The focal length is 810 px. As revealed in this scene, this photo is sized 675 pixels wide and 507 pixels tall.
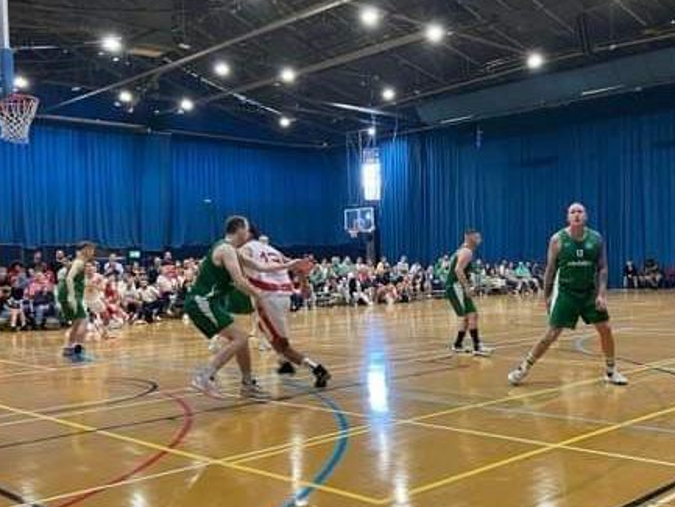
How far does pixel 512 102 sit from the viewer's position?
3324cm

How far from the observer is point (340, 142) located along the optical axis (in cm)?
4169

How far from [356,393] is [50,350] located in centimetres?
885

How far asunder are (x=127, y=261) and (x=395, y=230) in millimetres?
13597

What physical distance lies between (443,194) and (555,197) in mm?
5922

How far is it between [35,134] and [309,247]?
46.5ft

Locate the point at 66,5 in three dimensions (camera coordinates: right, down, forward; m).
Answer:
(-7.41, -6.79, 22.64)

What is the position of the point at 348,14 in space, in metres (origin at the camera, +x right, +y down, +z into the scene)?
(0.35, -7.48, 25.44)

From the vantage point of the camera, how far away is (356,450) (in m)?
5.87

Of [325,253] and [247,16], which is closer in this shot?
[247,16]

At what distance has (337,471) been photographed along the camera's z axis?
5.25m

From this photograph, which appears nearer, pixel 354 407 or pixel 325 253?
pixel 354 407

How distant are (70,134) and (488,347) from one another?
2434cm

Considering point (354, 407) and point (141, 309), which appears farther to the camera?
point (141, 309)

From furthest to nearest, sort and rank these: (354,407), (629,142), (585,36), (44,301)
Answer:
1. (629,142)
2. (585,36)
3. (44,301)
4. (354,407)

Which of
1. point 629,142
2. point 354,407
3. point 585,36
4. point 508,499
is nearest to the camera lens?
point 508,499

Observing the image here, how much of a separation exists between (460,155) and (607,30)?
1184 cm

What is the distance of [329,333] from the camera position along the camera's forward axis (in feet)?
55.6

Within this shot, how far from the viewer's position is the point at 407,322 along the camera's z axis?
19272 mm

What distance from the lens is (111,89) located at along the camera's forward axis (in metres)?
30.4

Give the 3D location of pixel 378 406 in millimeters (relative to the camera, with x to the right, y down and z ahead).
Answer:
(387, 1451, 7709)

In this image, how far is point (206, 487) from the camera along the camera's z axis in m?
5.01

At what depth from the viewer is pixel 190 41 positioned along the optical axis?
27.3 meters
